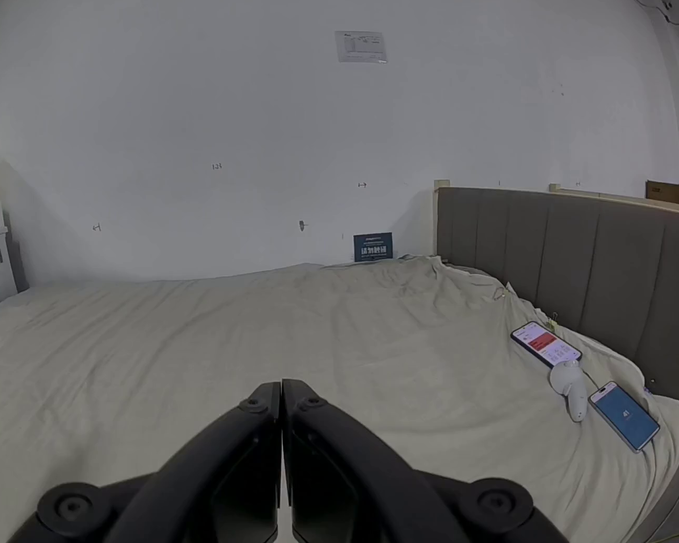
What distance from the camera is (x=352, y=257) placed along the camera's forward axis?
1.32 metres

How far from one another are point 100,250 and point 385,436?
1.42 metres

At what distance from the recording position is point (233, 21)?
93.4 centimetres

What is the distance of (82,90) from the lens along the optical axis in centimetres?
86.0

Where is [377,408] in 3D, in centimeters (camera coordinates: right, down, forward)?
(6.7, 21.8, 44.5)

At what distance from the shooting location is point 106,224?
3.508ft

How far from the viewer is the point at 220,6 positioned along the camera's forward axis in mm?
896

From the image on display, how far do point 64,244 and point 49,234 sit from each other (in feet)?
0.39

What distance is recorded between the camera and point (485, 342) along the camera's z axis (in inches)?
23.09

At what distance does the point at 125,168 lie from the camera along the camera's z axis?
102.6cm

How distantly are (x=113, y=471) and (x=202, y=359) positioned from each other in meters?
0.31

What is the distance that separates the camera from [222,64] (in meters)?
0.99

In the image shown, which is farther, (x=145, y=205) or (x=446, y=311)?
(x=145, y=205)

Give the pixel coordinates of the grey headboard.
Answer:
(589, 264)

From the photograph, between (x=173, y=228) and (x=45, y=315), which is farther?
(x=173, y=228)

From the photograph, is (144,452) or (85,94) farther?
(85,94)

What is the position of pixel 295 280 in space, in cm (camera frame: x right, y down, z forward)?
(-15.9, 3.3, 105.9)

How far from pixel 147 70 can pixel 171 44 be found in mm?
161
